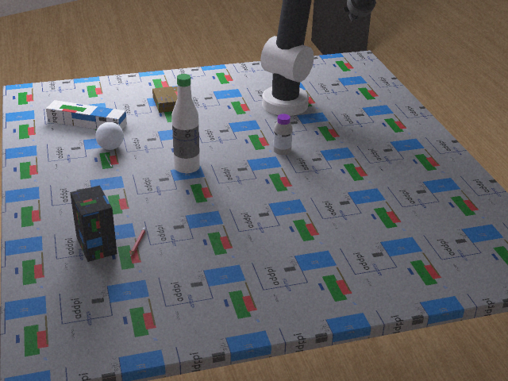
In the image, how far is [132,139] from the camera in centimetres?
184.5

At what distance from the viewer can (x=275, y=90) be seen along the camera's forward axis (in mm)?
1955

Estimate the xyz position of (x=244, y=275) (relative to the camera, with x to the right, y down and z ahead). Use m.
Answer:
(-0.018, 0.163, 1.432)

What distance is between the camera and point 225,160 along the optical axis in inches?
69.75

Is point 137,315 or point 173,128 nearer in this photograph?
point 137,315

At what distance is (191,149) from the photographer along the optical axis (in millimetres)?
1691

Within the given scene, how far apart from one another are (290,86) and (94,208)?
72.7cm

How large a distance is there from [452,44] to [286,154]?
291.1 cm

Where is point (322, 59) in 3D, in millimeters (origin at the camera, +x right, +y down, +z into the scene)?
(208, -396, 2257)

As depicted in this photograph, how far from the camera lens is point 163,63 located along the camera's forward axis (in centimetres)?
408.1

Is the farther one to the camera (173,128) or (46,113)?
(46,113)

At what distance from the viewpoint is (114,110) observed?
1883mm

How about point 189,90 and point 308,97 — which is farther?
point 308,97

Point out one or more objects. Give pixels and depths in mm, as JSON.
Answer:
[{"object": "bottle", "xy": [282, 135], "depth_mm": 1768}]

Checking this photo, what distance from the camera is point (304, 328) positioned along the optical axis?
1317 millimetres

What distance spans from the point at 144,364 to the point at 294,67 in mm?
920

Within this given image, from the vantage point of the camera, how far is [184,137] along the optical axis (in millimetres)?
1669

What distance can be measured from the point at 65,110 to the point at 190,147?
397mm
